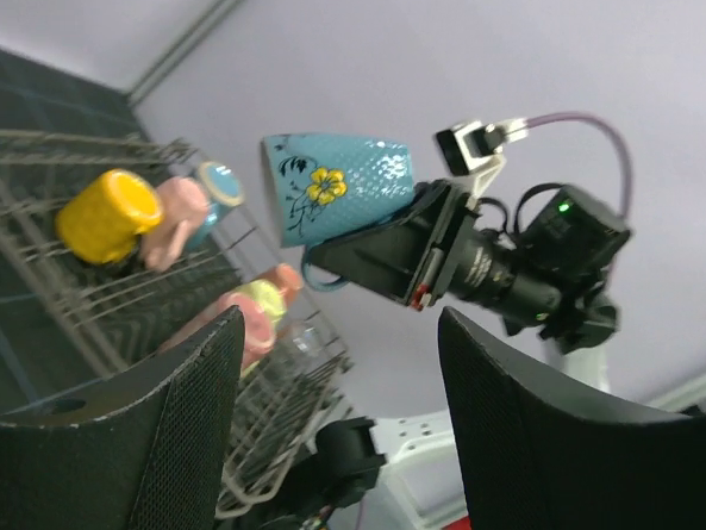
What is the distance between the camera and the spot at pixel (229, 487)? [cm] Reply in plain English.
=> Around 41 centimetres.
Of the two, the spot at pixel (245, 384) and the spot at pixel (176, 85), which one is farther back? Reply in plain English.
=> The spot at pixel (176, 85) is the farther one.
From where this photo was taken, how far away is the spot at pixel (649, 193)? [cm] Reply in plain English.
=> 72 centimetres from the camera.
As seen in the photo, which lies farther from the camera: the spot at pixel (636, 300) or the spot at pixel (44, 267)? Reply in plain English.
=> The farther one is the spot at pixel (636, 300).
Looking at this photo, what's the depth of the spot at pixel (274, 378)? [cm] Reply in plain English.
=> Roughly 73 centimetres from the viewpoint.
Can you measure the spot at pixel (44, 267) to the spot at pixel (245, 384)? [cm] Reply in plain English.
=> Just about 29 centimetres.
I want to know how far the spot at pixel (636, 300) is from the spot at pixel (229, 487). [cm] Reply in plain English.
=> My estimate is 66 centimetres.
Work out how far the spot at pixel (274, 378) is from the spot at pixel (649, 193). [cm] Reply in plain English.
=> About 65 centimetres, straight-line.
